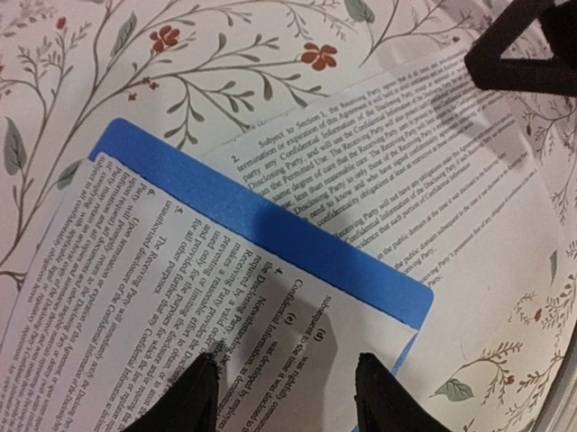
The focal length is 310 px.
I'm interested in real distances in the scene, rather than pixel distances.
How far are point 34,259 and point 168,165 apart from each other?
7.3 cm

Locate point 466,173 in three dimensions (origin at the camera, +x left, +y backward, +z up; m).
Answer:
(-0.094, -0.140, 0.020)

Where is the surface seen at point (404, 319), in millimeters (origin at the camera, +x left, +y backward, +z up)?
(-51, -120, -46)

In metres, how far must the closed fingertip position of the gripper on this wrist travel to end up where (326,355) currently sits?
0.03

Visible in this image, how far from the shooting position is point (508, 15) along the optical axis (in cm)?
7.6

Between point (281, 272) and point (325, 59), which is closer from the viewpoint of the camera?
point (281, 272)

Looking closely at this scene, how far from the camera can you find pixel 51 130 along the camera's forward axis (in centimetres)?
10.8

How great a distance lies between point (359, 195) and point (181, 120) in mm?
81

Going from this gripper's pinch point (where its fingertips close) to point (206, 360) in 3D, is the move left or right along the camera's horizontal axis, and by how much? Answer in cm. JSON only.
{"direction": "left", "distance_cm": 2.5}

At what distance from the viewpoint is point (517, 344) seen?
134 millimetres

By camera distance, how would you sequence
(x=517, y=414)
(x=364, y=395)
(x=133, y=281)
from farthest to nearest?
(x=517, y=414) > (x=133, y=281) > (x=364, y=395)

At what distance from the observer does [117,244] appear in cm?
10.7

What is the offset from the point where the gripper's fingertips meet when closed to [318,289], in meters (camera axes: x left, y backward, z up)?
(-0.012, -0.024, 0.022)

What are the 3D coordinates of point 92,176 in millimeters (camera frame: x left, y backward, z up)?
(79, -109, 14)

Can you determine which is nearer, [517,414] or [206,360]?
[206,360]

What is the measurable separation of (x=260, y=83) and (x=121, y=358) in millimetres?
129

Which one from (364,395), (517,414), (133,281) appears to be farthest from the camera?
(517,414)

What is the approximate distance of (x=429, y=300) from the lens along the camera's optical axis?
0.12m

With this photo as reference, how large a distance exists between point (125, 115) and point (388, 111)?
0.12 m

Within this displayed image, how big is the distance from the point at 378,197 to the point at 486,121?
0.09 m

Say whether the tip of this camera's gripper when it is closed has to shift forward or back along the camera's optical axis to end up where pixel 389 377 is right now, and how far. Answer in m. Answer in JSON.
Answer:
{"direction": "back", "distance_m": 0.018}

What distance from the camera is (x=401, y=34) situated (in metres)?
0.15

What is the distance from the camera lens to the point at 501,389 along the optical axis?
0.13m

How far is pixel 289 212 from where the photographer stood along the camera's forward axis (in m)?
0.12

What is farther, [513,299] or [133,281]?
[513,299]

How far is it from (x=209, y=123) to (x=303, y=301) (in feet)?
0.27

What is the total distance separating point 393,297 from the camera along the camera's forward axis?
121 mm
